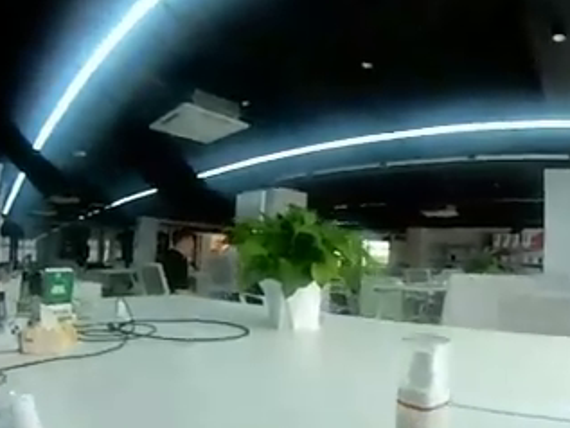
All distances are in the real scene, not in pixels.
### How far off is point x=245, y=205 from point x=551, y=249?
~429.4 cm

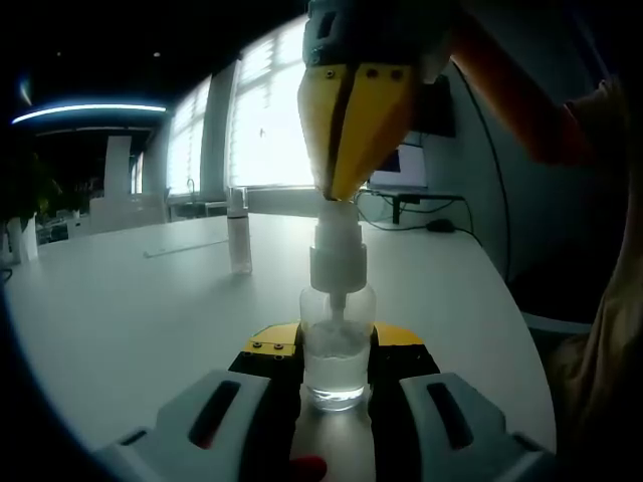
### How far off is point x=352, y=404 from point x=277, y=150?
~182.6 cm

